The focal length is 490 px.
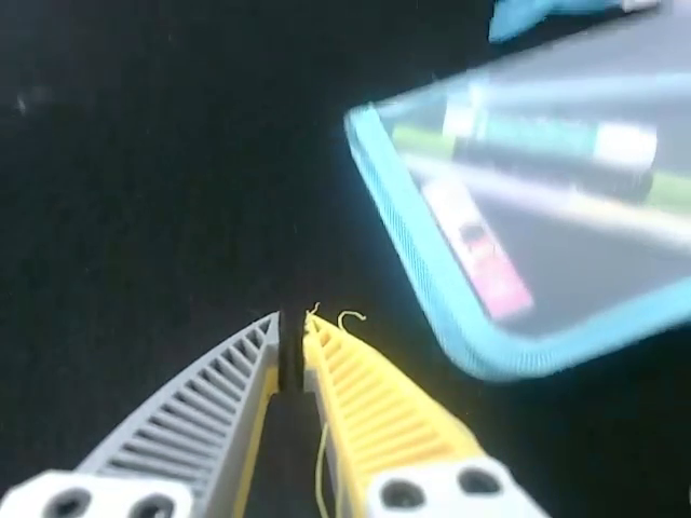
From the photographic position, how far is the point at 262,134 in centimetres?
23.4

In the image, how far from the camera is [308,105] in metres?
0.241

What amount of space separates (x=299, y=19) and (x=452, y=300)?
18.9cm

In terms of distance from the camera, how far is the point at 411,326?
0.182 m

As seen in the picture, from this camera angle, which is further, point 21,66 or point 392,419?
point 21,66

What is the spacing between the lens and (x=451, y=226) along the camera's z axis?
0.200m

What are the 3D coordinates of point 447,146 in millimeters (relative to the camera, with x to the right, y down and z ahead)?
(51, -48, 220)

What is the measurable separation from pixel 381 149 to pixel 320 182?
31mm

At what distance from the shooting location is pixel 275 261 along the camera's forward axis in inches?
7.85

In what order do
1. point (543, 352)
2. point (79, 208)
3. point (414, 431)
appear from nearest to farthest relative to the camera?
point (414, 431) < point (543, 352) < point (79, 208)

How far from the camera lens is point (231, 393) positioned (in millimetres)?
102

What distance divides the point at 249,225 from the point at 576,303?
0.131 meters

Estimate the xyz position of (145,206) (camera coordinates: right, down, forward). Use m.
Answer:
(-0.084, -0.021, 0.220)

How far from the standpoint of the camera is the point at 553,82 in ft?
0.766

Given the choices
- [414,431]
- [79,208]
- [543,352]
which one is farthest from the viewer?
[79,208]

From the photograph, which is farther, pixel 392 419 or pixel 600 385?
pixel 600 385

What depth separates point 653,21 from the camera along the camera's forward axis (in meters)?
0.248

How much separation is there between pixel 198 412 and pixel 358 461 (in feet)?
0.106

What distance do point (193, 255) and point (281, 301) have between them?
0.146 ft

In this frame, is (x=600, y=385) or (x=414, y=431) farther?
(x=600, y=385)

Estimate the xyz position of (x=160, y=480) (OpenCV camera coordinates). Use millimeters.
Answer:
(-26, 34, 74)

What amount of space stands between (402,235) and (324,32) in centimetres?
13.8

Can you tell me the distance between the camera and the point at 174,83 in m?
0.258
